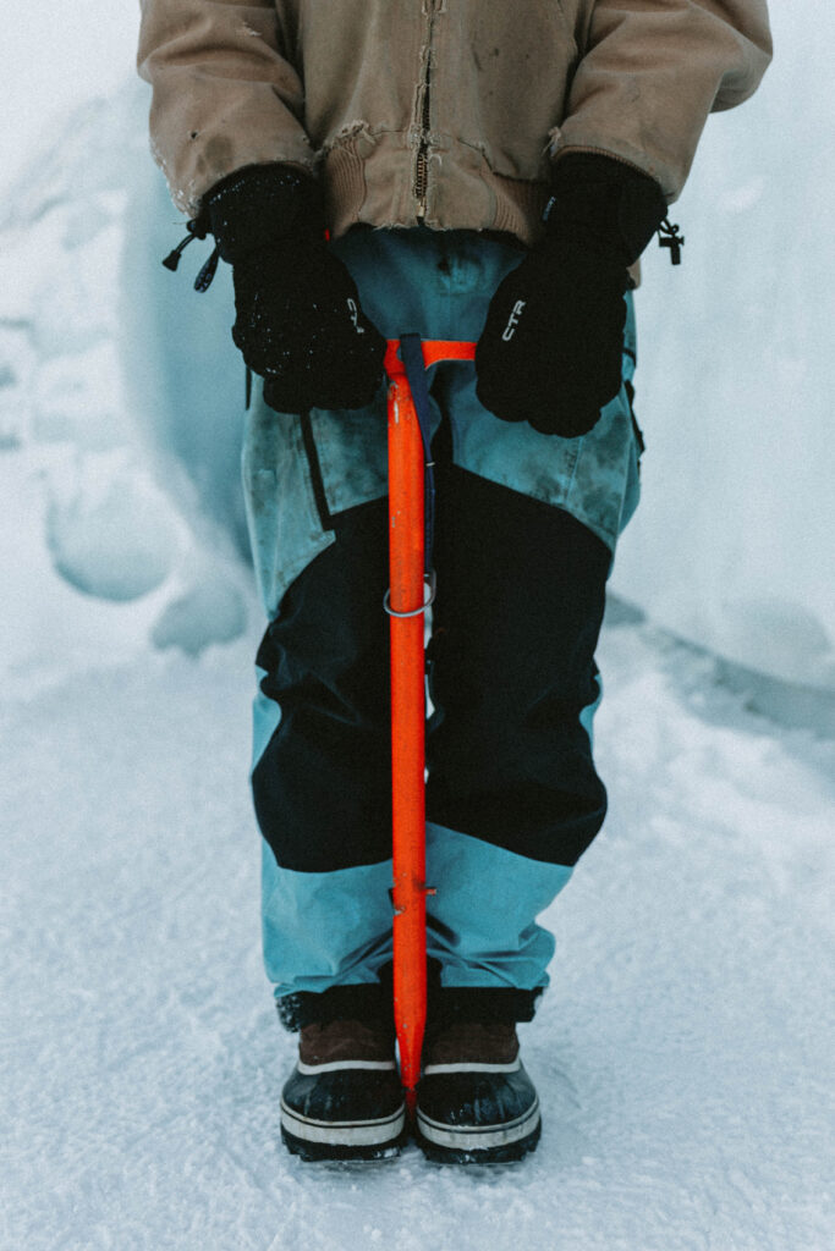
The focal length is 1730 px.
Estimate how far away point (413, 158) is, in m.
1.563
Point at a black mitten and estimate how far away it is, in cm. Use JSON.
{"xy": [569, 301], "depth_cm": 154.0}
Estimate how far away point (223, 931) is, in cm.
209.9
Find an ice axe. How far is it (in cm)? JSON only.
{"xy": [411, 672], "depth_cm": 163.0}
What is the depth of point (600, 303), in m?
1.553
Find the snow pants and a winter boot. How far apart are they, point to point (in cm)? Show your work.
Snow pants: pixel (474, 654), depth ≈ 166.2 cm
Winter boot: pixel (345, 1094), depth ≈ 162.8 cm
Gap in the image plane ≈ 43.2 cm
Depth gap = 166.2 - 162.8 = 3.4 cm
Total distance = sqrt(gap in the image plane^2 + depth gap^2) = sqrt(43.2^2 + 3.4^2) = 43.3 cm
